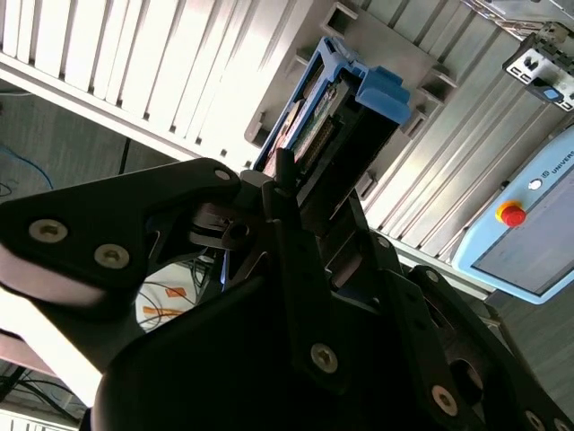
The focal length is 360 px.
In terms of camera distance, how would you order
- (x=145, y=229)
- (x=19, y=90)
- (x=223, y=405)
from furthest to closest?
(x=19, y=90), (x=145, y=229), (x=223, y=405)

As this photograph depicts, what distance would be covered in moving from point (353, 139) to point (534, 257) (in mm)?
583

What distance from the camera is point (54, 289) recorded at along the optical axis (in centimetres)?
6.6

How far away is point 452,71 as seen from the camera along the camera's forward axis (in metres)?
0.455

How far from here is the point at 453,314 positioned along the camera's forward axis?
108 mm

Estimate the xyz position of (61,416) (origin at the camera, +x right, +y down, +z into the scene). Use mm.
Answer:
(-611, 550, 954)

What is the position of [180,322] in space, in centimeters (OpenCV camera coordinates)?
(-2.0, 2.1, 6.9)

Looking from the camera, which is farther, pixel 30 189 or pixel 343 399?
pixel 30 189

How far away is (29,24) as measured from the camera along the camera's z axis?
17.55 inches

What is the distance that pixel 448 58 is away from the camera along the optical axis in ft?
1.467

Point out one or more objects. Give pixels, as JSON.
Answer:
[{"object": "disk", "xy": [335, 109]}]

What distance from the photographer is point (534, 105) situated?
473mm

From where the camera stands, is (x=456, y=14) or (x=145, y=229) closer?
(x=145, y=229)

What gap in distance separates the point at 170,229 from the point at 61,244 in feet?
0.109

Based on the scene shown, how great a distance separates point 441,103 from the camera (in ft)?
1.416

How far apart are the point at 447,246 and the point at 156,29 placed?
1.785 ft

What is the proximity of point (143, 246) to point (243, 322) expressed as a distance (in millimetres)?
27

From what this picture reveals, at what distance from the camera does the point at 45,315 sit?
6.7cm
